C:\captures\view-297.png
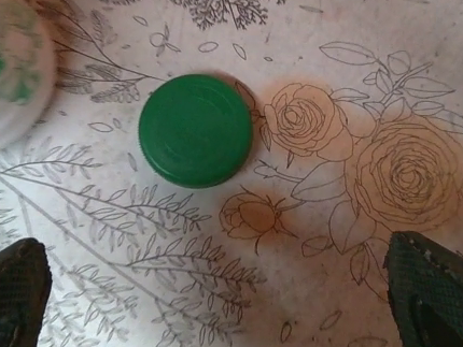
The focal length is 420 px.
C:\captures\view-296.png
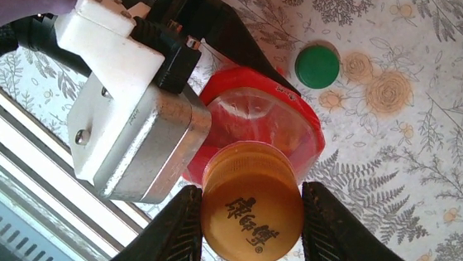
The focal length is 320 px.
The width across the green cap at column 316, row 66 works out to 44 millimetres.
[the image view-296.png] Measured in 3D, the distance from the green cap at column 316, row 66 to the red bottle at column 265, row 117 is 178 millimetres.
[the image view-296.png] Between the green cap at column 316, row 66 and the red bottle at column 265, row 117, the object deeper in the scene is the green cap.
